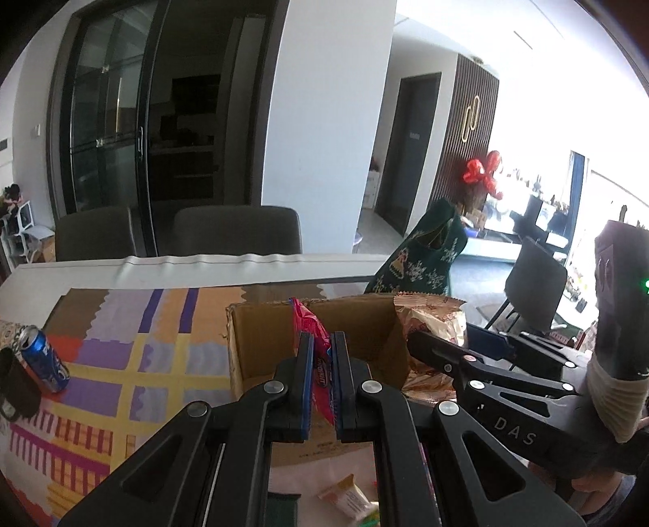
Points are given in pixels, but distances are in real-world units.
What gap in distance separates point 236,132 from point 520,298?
1.921 m

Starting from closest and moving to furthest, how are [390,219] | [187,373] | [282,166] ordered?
[187,373] → [282,166] → [390,219]

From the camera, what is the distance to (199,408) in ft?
0.210

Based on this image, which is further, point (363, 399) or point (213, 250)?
point (213, 250)

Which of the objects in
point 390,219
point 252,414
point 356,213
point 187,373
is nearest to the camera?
point 252,414

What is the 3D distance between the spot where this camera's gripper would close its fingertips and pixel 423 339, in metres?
0.060

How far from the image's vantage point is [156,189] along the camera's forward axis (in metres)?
2.655

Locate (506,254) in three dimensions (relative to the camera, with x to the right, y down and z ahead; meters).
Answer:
(2.361, -0.273, 2.540)

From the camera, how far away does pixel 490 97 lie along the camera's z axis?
1.683 m

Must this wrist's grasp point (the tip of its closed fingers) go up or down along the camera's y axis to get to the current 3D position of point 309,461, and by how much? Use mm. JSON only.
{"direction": "down", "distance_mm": 188}

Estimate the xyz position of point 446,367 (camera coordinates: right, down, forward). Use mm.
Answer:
(66, 49, 114)

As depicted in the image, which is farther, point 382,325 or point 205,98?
point 205,98

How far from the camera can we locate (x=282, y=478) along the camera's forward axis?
0.730ft

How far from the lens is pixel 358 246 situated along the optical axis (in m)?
2.571

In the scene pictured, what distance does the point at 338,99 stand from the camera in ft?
3.504

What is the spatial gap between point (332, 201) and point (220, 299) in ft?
3.559

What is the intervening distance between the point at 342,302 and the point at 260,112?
1.164m

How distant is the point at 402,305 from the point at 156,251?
1683 millimetres

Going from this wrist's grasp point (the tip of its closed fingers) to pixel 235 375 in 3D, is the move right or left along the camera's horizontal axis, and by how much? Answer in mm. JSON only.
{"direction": "left", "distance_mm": 74}

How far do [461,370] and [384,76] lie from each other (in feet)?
4.899

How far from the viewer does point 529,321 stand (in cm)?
105.7

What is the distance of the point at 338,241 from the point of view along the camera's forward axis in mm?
1589

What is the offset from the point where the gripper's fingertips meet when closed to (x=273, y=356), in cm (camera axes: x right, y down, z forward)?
(-6.4, 7.2, 18.5)

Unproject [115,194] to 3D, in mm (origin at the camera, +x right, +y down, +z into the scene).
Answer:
(-2536, -1002, 2165)

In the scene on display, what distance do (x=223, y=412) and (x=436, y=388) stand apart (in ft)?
0.400

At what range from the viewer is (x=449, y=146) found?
2036 mm

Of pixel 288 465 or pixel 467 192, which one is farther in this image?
pixel 467 192
